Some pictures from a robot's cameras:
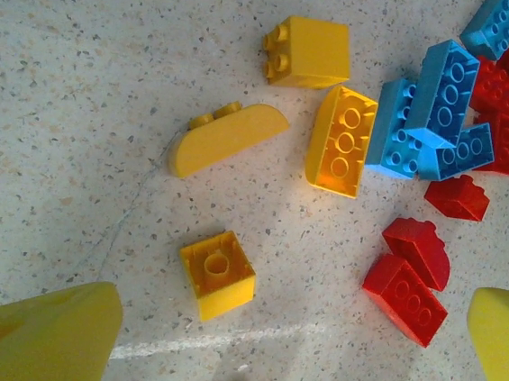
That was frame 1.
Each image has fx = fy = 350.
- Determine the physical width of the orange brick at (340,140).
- 3.6 centimetres
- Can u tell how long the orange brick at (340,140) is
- 6.4 centimetres
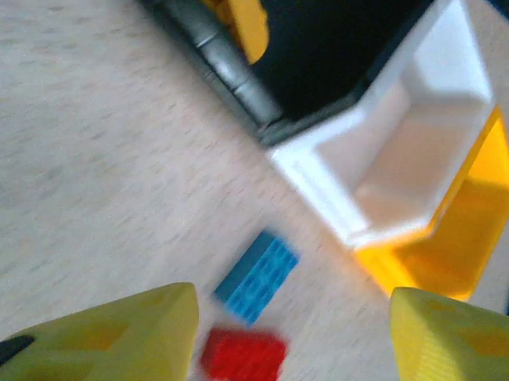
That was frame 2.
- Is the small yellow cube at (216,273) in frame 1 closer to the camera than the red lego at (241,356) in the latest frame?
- Yes
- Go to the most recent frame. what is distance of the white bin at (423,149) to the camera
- 31.4 centimetres
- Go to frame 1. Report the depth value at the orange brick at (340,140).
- 21.8 centimetres
